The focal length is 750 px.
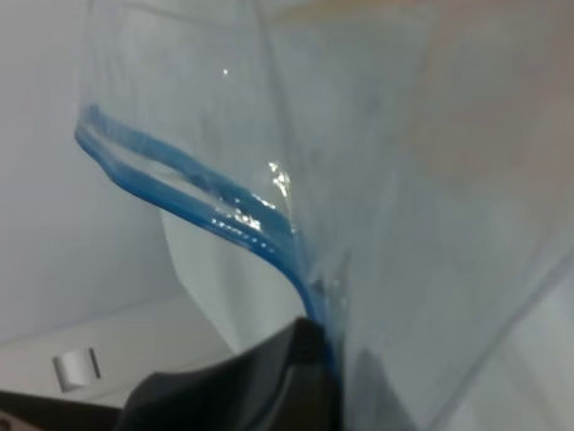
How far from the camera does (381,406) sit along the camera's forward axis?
0.099m

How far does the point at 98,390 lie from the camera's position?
1.304 metres

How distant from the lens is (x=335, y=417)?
10.0cm

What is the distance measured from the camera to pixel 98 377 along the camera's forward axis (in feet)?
4.238

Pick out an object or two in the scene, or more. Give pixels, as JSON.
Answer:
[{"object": "strip", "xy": [200, 201]}]

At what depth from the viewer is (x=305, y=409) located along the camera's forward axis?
0.325 feet

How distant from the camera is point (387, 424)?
95mm
